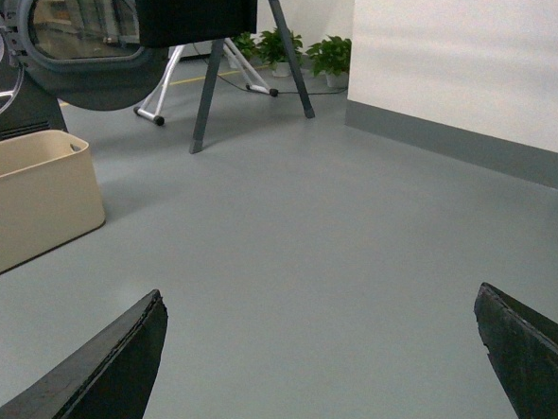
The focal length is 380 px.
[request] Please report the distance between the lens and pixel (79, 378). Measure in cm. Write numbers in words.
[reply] Seven centimetres
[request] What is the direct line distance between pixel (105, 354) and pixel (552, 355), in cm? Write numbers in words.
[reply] Nine centimetres
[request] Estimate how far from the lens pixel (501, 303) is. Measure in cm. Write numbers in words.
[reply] Nine centimetres
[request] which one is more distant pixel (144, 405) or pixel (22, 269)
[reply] Pixel (22, 269)
